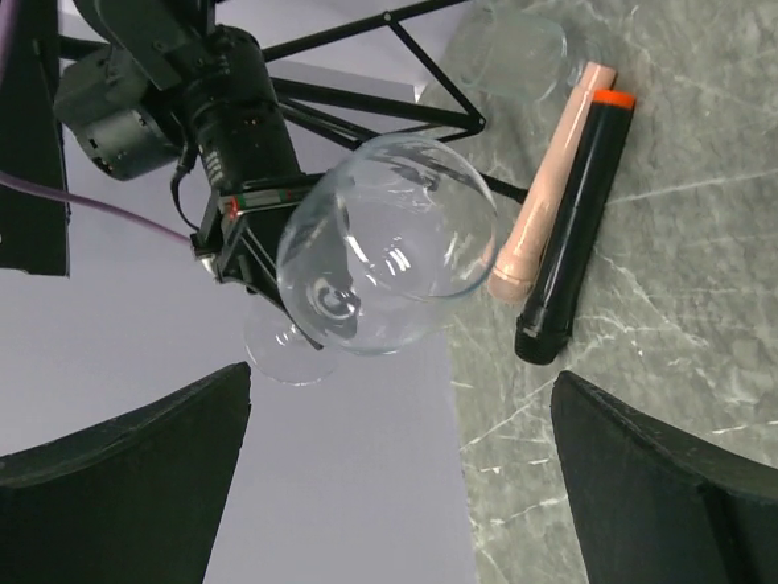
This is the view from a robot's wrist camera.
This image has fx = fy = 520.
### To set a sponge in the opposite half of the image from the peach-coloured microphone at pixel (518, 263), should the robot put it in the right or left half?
Left.

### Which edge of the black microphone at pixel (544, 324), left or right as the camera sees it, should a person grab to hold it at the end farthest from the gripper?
Right.

